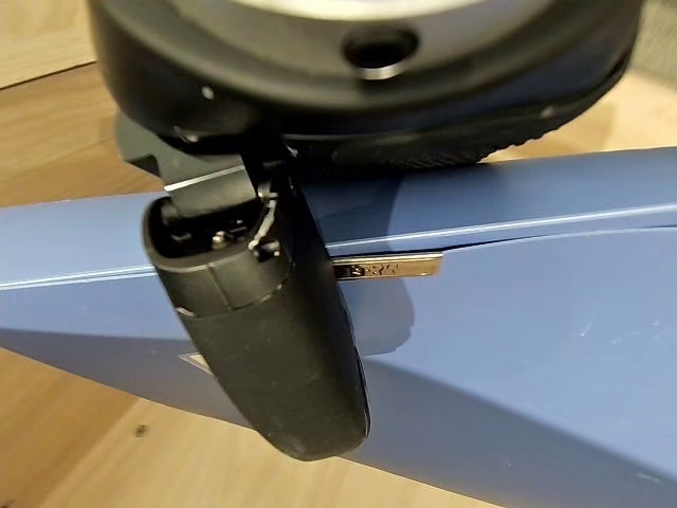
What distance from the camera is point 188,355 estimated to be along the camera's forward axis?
0.125 metres

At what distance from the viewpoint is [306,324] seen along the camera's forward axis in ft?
0.235

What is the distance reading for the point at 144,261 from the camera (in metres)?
0.101

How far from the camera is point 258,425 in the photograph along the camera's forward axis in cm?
9.3

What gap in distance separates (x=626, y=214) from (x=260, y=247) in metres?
0.099

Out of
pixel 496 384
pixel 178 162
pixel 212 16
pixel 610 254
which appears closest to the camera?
pixel 212 16

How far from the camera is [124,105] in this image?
2.36 inches

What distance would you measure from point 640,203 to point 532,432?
12.0 cm

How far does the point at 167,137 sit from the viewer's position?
6.1 centimetres

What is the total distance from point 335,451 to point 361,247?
0.069 m

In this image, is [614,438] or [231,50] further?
[614,438]

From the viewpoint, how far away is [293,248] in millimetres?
66

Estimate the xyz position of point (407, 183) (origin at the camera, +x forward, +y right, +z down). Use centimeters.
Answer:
(9.3, 2.2, -2.4)

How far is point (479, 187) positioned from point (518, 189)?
0.036 ft

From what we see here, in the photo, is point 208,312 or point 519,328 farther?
point 519,328

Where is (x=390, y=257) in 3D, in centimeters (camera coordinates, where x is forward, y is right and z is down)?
(8.7, 1.5, -0.2)

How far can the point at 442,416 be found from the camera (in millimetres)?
154

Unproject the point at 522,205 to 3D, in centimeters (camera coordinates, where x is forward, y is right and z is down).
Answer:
(8.7, 5.2, -1.6)

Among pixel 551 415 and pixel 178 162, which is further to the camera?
pixel 551 415

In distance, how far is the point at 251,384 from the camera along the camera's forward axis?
7.9cm

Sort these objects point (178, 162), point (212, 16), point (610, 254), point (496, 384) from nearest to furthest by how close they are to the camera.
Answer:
point (212, 16) → point (178, 162) → point (610, 254) → point (496, 384)

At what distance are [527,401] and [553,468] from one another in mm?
75

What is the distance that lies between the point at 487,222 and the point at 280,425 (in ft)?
0.265
